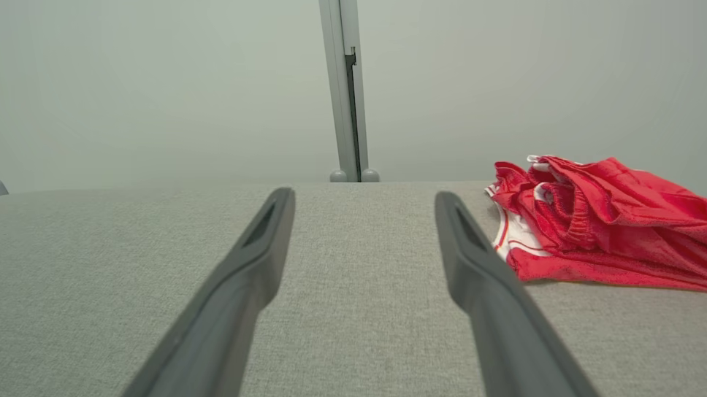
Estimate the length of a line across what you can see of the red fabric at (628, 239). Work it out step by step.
Actual size ≈ 10.2 cm
Opposite edges: (625, 284), (633, 170)
Size in pixels = sqrt((633 - 625)^2 + (284 - 170)^2) = 114 px
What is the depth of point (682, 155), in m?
0.689
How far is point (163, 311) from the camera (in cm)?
29.4
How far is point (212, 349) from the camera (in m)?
0.062
